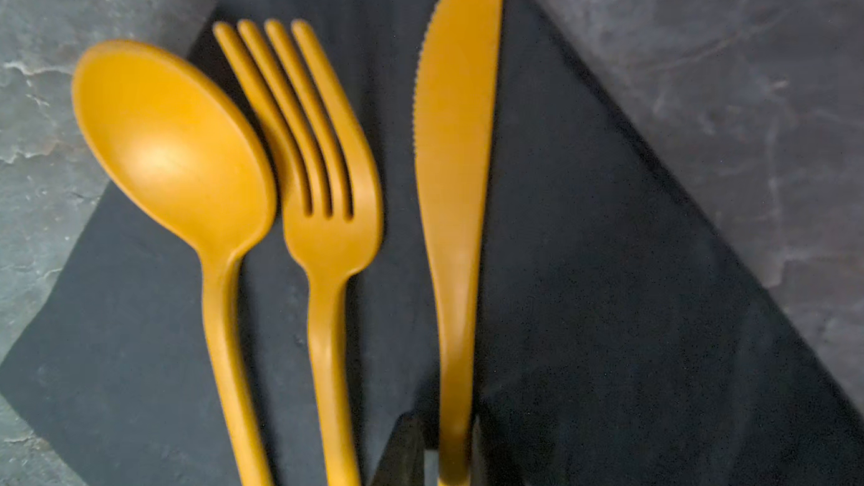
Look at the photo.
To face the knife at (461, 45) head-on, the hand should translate zero centimetres right and eight centimetres up.
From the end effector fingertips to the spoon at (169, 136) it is eight centimetres.
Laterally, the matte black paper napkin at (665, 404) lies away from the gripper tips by four centimetres right.
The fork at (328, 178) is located six centimetres from the end effector's fingertips.
